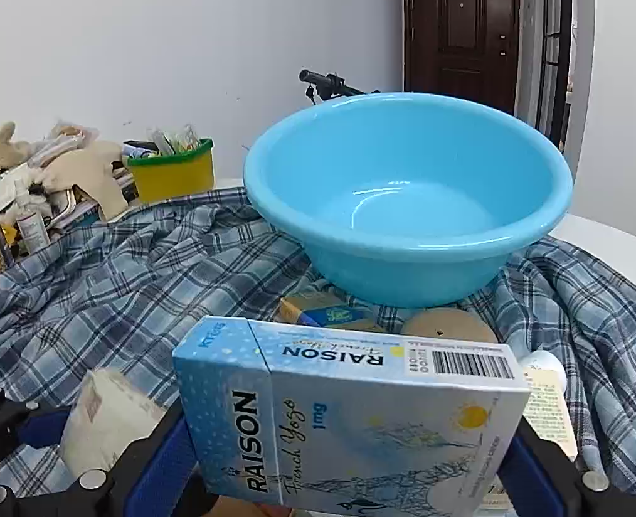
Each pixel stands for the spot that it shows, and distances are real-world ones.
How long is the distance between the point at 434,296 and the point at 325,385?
24.7cm

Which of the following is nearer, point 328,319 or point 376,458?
point 376,458

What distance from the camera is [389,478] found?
87 mm

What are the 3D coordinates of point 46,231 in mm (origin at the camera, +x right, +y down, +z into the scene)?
(-391, -49, 455)

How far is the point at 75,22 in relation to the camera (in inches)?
23.95

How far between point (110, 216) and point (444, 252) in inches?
22.02

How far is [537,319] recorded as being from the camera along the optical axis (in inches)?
10.86

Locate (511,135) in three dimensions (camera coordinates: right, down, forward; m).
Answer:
(0.208, -0.140, 0.371)

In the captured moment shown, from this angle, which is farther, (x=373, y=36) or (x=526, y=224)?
(x=373, y=36)

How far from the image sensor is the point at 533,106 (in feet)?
8.938

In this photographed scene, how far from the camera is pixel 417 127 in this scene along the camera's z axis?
1.483 ft

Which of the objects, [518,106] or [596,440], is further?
[518,106]

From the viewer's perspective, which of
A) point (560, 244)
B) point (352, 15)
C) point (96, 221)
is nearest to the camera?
point (560, 244)

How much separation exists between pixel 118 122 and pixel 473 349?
97.1cm

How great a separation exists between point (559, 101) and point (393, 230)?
2402mm

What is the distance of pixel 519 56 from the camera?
3.123 m

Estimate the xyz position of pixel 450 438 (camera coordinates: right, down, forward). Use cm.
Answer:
(3.2, 4.3, 8.1)

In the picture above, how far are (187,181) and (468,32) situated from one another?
3.875 meters

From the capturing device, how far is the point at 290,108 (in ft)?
5.408

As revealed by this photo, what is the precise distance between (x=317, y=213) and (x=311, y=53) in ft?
5.307

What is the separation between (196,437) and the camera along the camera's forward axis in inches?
3.72

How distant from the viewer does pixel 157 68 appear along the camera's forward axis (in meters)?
0.889

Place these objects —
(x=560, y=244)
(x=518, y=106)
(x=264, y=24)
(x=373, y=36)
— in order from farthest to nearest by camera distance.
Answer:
1. (x=518, y=106)
2. (x=373, y=36)
3. (x=264, y=24)
4. (x=560, y=244)
